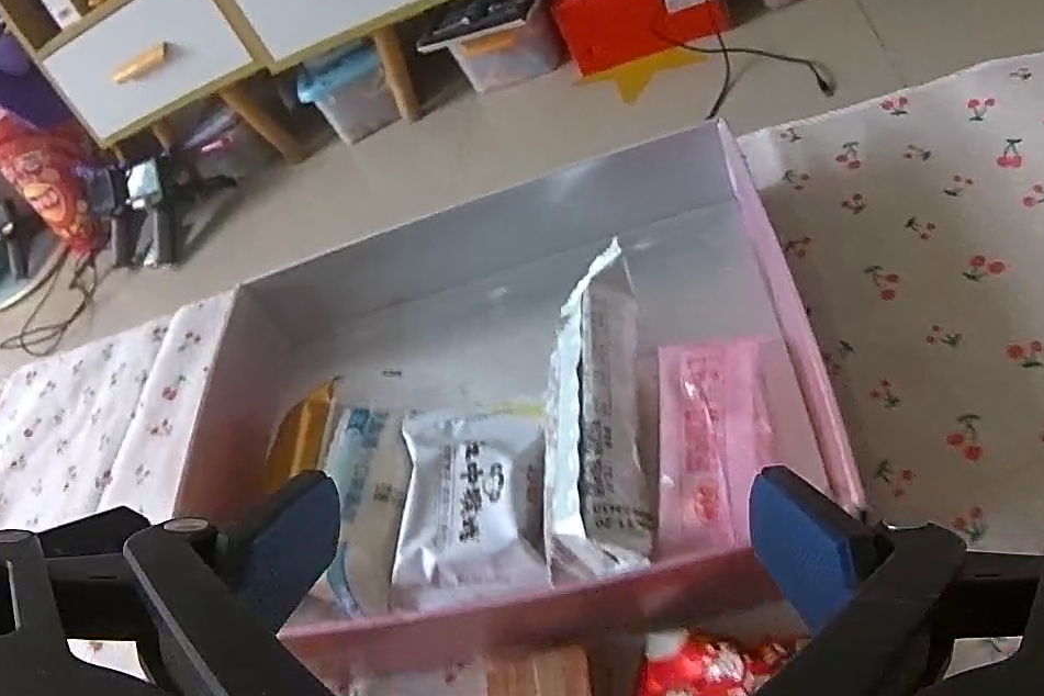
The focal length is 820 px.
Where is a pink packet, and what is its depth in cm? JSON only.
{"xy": [717, 437], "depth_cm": 25.6}
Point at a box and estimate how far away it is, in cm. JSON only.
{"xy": [626, 21], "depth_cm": 106.7}
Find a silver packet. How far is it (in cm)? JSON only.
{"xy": [601, 501], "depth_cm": 25.0}
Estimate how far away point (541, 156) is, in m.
1.052
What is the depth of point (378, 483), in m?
0.304
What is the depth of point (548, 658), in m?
0.233
